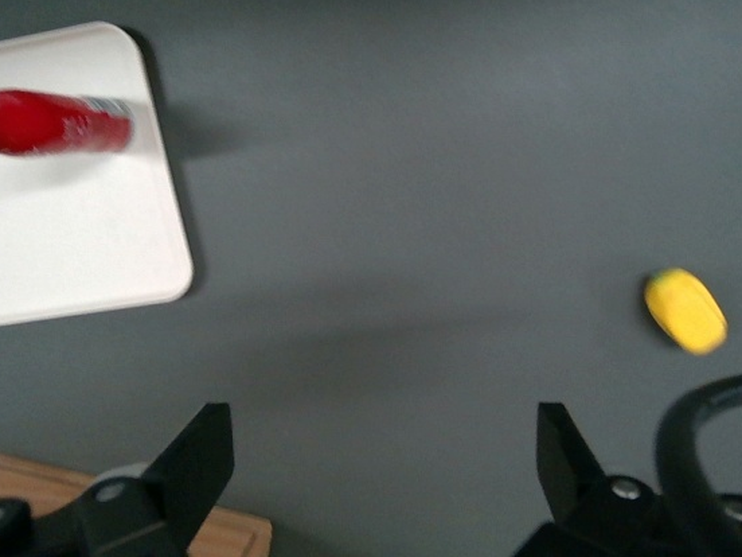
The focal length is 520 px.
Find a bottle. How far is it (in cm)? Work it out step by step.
Position in the image: (18, 123)
Edge pixels: (53, 94), (53, 152)
Apparent size = 152 - 94 = 58 px
Real size ~ 4.5 cm
Depth = focal length * real size / apparent size = 520 * 4.5 / 58 = 40.3 cm
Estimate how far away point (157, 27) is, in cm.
47.7
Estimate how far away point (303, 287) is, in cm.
51.1
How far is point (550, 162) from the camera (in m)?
0.477
